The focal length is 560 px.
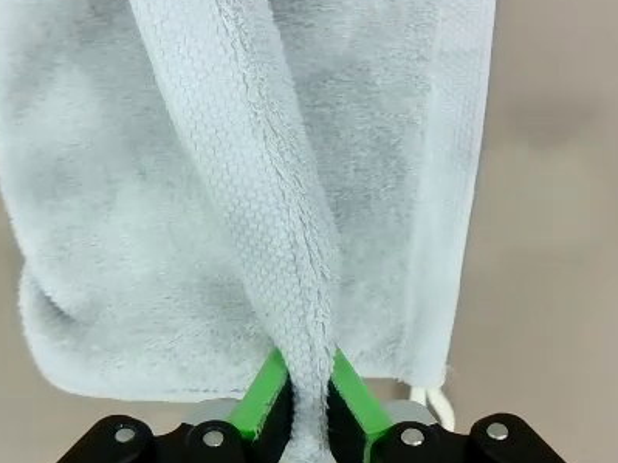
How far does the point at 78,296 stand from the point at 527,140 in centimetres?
17.4

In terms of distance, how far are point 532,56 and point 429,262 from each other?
8.0cm

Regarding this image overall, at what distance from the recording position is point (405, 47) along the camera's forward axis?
0.568 ft

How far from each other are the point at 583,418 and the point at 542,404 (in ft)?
0.079

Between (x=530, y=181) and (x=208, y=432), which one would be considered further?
(x=530, y=181)

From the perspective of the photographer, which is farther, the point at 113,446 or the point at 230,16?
the point at 230,16

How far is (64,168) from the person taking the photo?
18.8 cm

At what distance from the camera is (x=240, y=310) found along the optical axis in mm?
197

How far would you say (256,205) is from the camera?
13.2 cm

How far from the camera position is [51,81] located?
0.177m

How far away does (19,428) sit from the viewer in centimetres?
23.6

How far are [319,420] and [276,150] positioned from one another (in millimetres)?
69

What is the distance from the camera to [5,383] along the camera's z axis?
0.227 meters

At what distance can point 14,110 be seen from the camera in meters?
0.180

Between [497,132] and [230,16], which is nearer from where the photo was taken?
[230,16]

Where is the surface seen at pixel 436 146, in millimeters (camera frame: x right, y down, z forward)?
(42, -28, 183)

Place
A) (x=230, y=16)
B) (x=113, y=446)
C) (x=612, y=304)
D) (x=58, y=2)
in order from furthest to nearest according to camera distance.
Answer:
(x=612, y=304) → (x=58, y=2) → (x=230, y=16) → (x=113, y=446)

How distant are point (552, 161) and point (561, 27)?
1.85 inches

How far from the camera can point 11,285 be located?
0.210m

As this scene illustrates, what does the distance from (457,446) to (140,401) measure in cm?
15.5

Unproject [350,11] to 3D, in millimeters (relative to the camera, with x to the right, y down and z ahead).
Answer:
(13, -70, 170)

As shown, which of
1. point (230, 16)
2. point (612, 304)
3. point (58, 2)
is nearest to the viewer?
point (230, 16)

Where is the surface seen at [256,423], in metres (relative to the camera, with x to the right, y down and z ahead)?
(-0.011, 0.041, 0.114)
